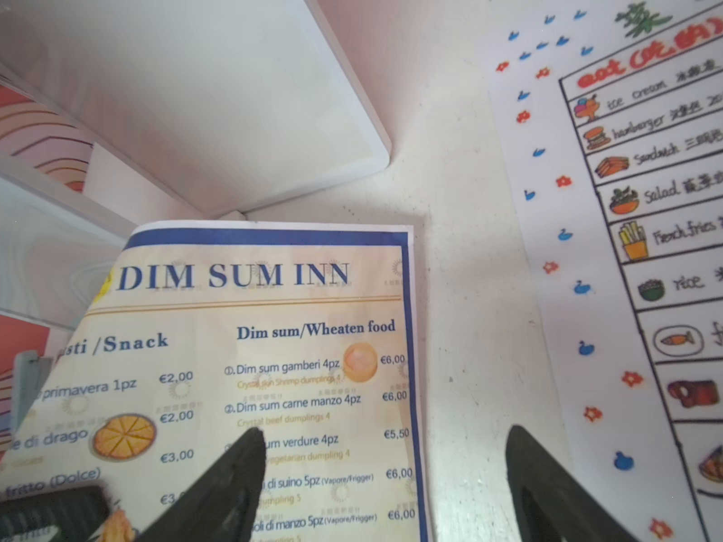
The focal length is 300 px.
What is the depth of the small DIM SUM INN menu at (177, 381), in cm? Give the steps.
Actual span ≈ 18.4 cm
Edges: (47, 381), (416, 381)
Apparent span = 416 - 47 = 369 px
Distance from the camera = focal length * actual span / apparent span = 300 * 18.4 / 369 = 15.0 cm
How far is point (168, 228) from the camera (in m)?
0.167
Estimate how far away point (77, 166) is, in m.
0.642
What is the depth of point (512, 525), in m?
0.142
